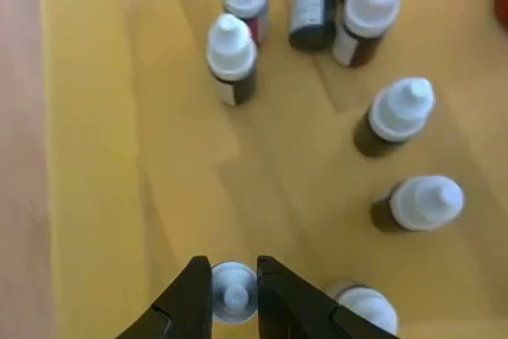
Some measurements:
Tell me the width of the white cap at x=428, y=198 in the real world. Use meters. 0.022
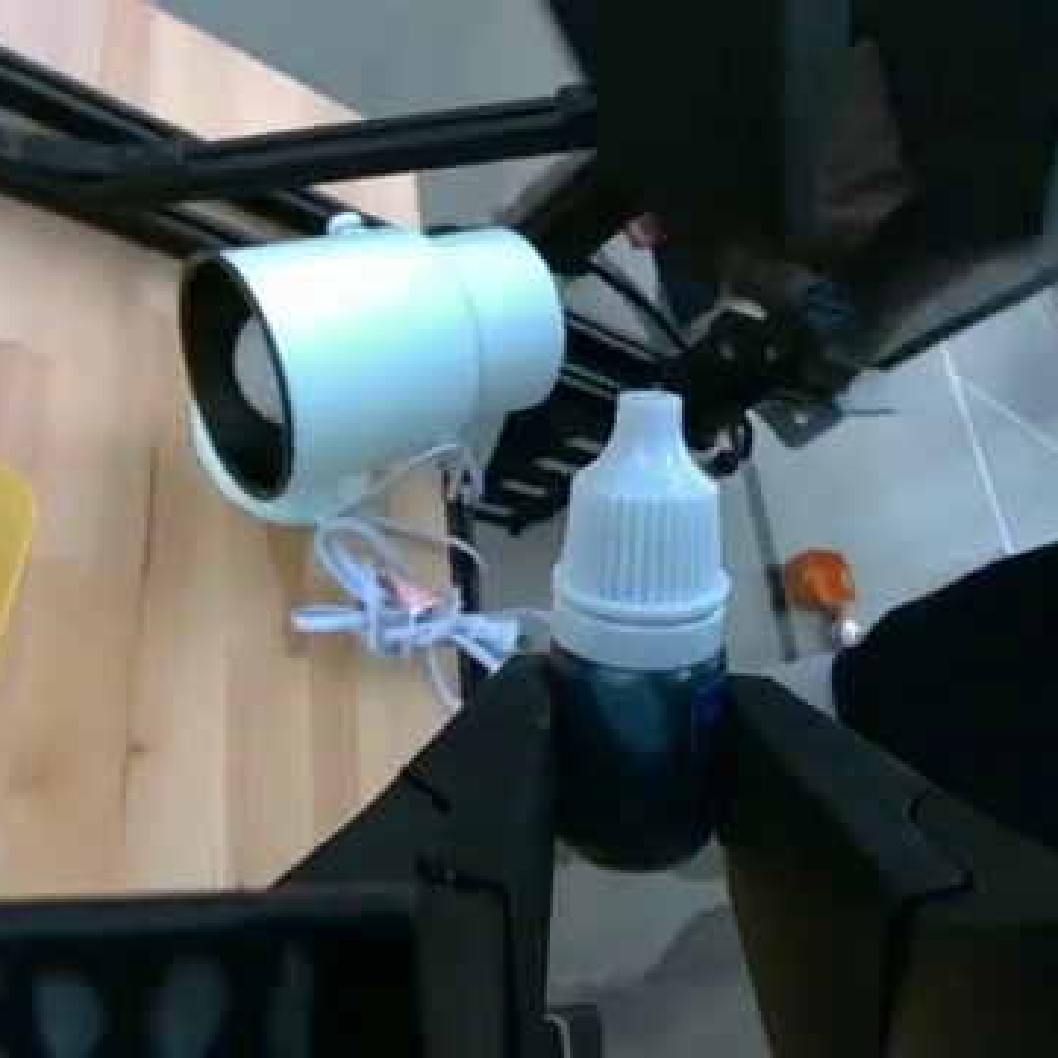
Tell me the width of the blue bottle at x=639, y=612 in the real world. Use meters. 0.016
